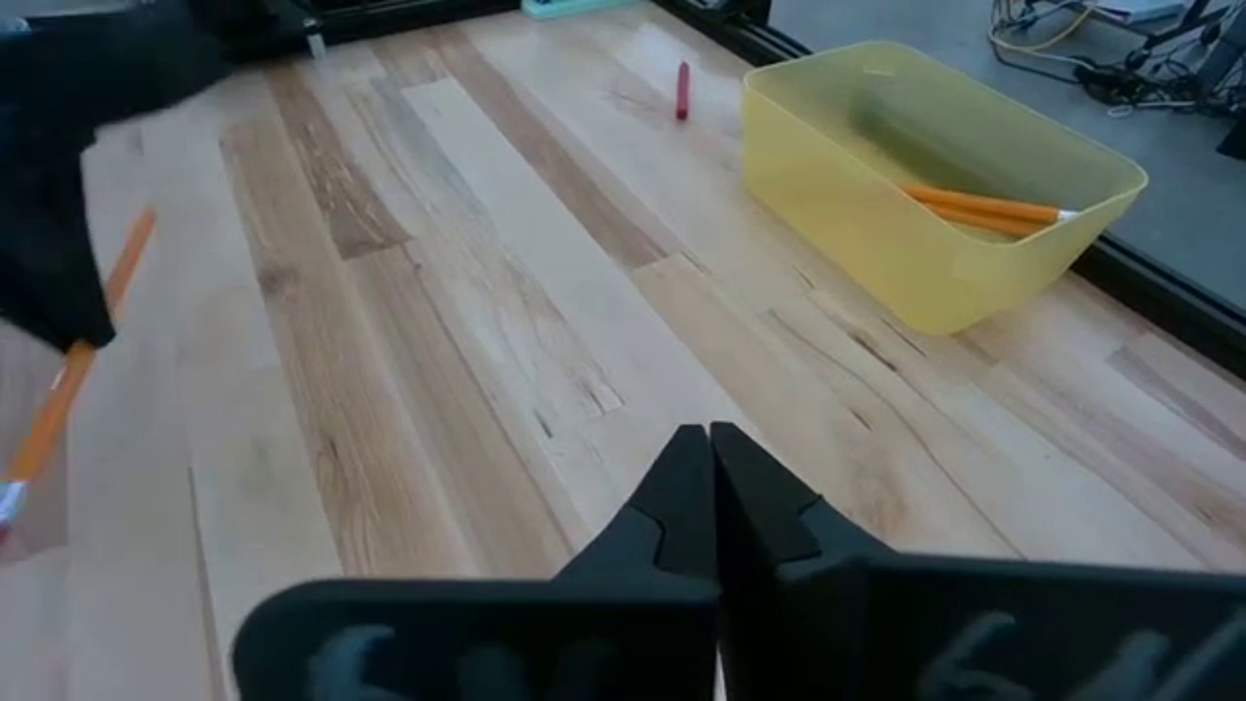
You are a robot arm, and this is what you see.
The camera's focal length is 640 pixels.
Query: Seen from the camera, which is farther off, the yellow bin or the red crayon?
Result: the red crayon
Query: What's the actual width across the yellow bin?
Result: approximately 0.194 m
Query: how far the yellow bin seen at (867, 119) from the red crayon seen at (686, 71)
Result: approximately 0.154 m
